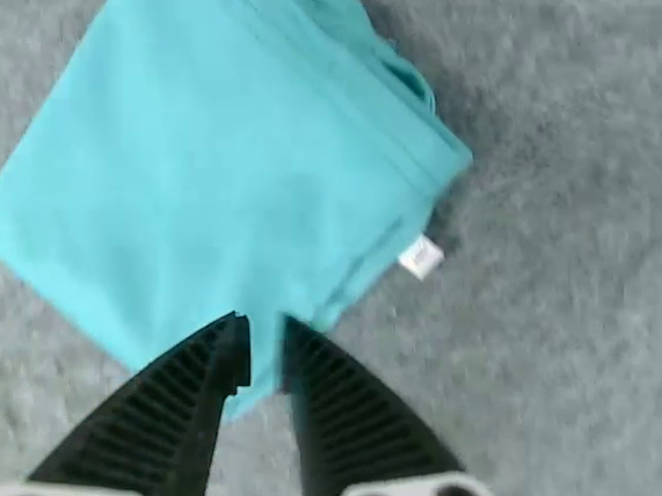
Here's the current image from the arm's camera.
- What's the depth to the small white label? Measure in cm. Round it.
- Close to 21 cm.
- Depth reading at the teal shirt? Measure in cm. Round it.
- I'd estimate 20 cm.
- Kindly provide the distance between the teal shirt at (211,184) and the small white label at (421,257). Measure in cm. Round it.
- They're about 9 cm apart.
